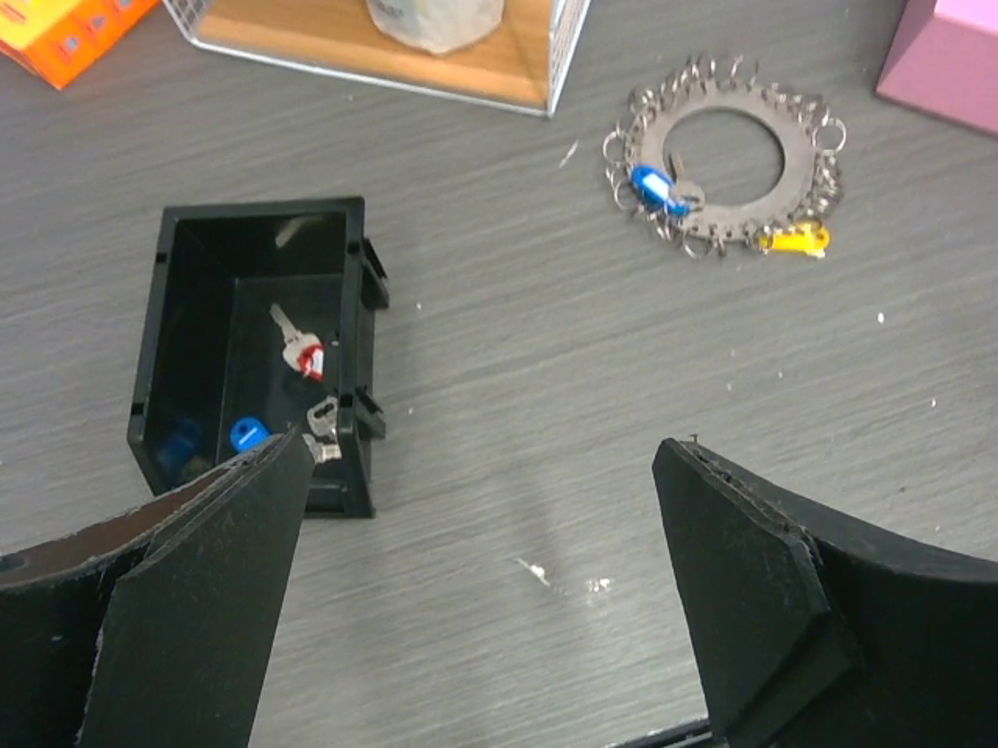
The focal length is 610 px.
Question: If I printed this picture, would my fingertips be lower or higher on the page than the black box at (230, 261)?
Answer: Lower

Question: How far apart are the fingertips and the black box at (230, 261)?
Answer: Around 0.316 metres

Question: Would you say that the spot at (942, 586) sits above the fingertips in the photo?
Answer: No

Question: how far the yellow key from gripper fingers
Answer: Around 0.358 metres

